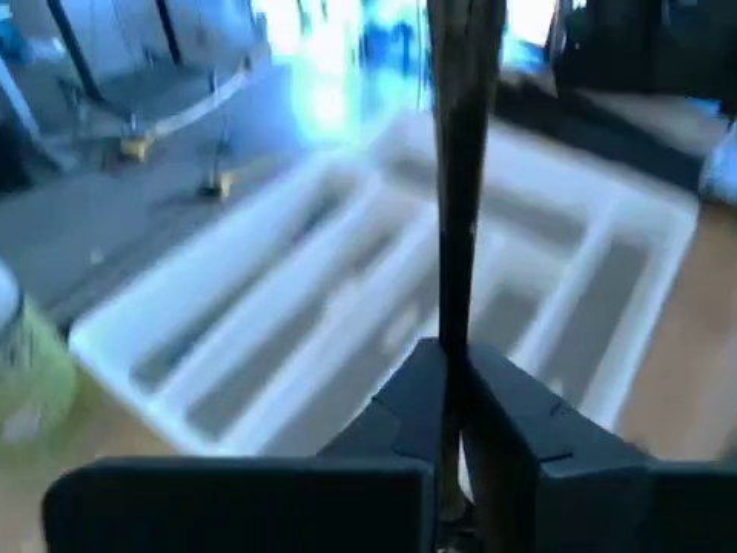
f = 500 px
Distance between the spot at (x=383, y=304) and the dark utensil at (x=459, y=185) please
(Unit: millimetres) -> 303
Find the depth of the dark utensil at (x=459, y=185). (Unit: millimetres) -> 76
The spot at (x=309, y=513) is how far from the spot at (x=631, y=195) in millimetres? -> 454
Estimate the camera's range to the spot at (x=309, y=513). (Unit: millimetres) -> 36
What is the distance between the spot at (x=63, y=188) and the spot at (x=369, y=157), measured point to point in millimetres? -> 2157
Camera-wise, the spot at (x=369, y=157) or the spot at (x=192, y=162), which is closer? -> spot at (x=369, y=157)
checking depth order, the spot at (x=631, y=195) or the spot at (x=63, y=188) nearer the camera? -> spot at (x=631, y=195)
